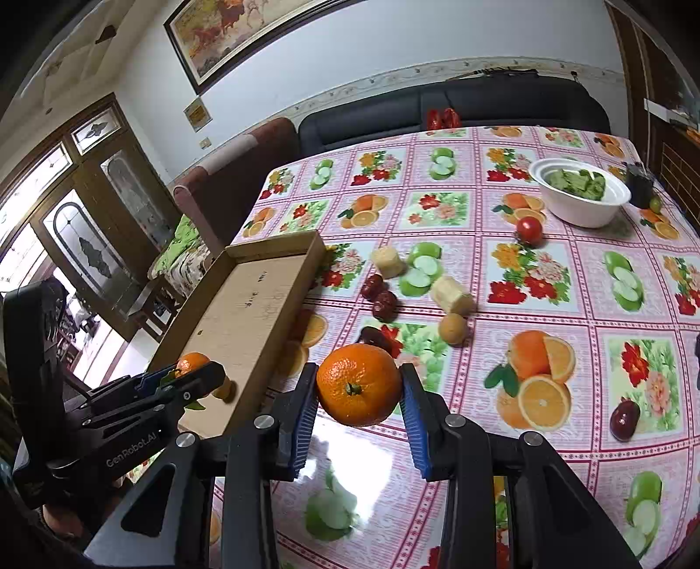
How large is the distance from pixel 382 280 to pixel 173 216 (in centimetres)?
347.2

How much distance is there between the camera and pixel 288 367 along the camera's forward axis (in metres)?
0.268

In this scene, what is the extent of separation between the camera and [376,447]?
0.611 ft

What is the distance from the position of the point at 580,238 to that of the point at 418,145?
1.116ft

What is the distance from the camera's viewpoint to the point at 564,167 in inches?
10.59

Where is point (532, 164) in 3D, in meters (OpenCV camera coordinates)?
(0.243, -0.190, 0.279)

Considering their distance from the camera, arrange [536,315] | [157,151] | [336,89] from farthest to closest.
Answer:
[157,151] → [336,89] → [536,315]

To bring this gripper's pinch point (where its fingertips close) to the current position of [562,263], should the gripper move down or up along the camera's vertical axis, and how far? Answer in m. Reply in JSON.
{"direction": "up", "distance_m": 0.077}

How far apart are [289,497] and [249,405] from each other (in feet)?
0.309

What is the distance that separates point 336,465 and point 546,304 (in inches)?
9.28

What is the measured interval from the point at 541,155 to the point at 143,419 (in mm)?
583

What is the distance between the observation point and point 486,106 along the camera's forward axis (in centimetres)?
95.8

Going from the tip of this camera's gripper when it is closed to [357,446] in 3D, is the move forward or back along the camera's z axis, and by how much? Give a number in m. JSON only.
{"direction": "forward", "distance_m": 0.063}

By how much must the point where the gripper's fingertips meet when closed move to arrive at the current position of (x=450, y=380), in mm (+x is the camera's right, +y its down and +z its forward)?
(75, 28, 75)

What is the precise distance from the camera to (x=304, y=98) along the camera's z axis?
4.802 feet

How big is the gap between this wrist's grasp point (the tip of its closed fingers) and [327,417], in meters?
0.113

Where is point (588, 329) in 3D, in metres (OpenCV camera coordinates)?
(0.209, 0.026, 0.176)

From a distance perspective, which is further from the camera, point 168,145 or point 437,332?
point 168,145

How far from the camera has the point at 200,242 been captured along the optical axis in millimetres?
1832

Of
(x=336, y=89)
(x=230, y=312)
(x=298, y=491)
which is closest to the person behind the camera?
(x=298, y=491)

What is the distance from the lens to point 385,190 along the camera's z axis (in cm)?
43.3

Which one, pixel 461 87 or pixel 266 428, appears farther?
pixel 461 87

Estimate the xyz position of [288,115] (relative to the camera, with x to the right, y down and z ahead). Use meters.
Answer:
(-0.503, -1.361, 1.590)

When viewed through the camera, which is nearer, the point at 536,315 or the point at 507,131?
the point at 536,315

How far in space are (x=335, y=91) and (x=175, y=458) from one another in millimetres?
1933

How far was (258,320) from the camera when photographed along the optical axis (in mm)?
327

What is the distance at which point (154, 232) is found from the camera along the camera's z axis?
247.0cm
